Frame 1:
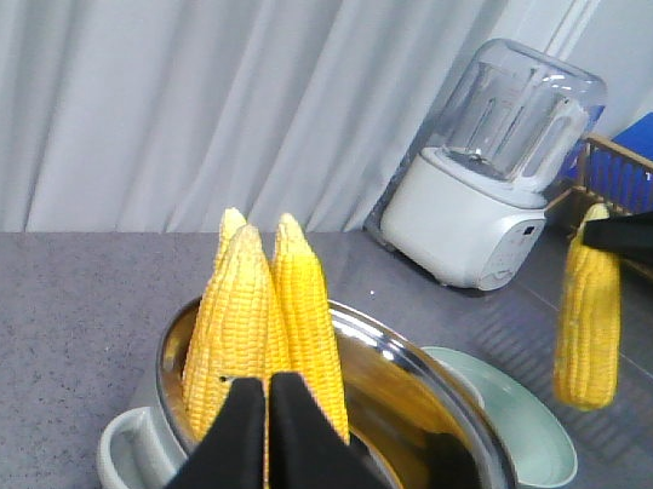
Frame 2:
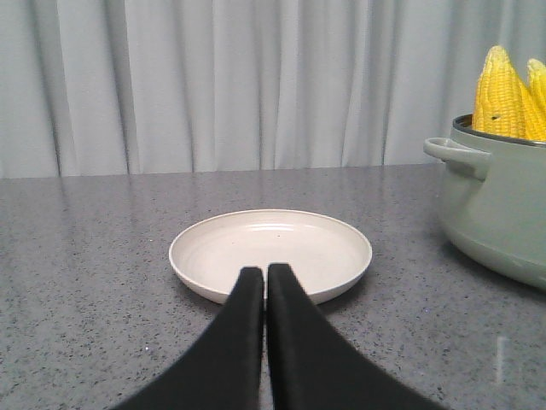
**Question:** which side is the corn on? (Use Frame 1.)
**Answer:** right

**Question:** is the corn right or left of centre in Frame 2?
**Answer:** right

